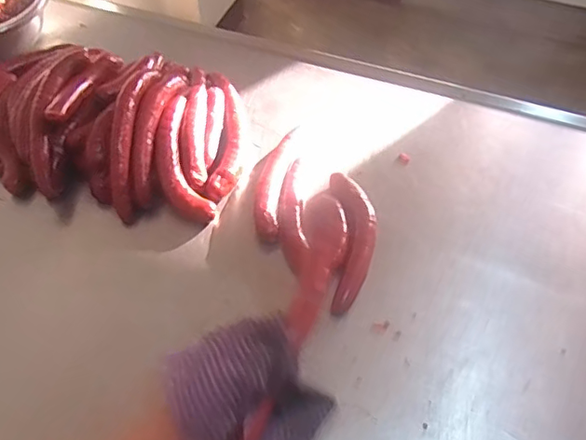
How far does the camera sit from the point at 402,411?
2.364ft

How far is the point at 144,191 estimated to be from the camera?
0.91 metres

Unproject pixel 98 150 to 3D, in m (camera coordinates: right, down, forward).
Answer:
(-0.334, -0.119, 0.919)

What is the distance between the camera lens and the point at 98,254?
0.93 meters

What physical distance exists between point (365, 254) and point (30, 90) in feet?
2.12

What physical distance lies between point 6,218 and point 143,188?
10.03 inches

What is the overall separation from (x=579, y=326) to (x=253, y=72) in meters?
1.21

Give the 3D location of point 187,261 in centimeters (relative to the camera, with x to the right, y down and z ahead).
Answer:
(-16.9, 6.7, 86.2)

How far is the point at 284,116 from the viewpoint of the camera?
1052mm

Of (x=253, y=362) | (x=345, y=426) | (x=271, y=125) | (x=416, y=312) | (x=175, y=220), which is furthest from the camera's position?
(x=271, y=125)

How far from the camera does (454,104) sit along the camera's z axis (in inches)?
42.53

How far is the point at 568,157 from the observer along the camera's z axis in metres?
1.00

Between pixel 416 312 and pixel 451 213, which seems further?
pixel 451 213

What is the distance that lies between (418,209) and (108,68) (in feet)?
2.06

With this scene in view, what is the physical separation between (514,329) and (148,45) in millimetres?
1128

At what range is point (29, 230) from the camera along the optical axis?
3.073 ft

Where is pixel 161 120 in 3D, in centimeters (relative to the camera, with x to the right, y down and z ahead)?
(-23.0, -17.4, 93.7)

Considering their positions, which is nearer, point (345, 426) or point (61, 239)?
point (345, 426)

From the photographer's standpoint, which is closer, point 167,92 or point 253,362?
point 253,362

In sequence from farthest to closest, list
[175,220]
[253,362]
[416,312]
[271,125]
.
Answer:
[271,125] > [175,220] > [416,312] > [253,362]

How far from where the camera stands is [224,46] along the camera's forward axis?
1632 mm

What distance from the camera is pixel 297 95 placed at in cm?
108.1

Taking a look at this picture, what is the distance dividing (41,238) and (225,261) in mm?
340
